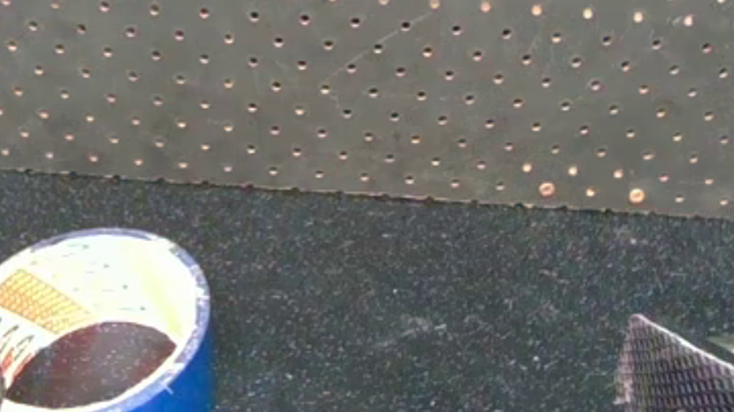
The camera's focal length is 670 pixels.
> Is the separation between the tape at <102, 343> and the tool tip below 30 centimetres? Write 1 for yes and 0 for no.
1
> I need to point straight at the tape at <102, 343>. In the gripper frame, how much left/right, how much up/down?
9.2 centimetres left / 14.4 centimetres down
